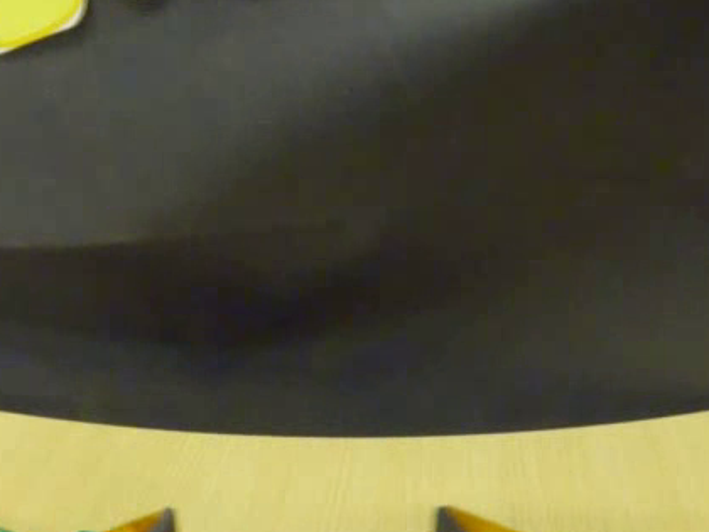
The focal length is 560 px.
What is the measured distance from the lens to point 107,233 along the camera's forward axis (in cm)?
34.3

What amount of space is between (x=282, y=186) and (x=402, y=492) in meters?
0.235

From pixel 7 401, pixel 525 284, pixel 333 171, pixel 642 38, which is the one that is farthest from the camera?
pixel 7 401

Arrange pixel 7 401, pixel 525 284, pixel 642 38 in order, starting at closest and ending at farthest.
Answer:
pixel 642 38, pixel 525 284, pixel 7 401

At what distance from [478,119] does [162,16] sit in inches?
7.08

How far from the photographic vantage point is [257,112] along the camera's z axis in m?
0.277

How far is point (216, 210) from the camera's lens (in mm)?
319

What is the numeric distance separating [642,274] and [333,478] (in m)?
0.255

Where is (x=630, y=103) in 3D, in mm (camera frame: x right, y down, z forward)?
(143, -95, 240)

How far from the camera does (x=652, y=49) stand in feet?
0.712

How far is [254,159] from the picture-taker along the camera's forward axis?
0.967 ft

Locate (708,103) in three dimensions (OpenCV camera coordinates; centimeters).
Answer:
(19.0, -9.8, 22.9)

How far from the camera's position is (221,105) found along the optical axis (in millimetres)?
278

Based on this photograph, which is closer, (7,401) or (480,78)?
(480,78)

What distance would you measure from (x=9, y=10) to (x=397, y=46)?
25.2 cm

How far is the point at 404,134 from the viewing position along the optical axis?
0.893ft

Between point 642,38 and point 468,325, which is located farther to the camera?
point 468,325

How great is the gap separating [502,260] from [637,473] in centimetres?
19.7

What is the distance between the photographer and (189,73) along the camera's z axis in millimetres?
270

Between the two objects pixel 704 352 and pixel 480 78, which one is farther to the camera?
pixel 704 352

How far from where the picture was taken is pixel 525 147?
0.267 metres

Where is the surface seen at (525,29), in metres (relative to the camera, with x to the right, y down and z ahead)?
(0.083, -0.126, 0.224)

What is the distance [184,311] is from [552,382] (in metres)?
0.276
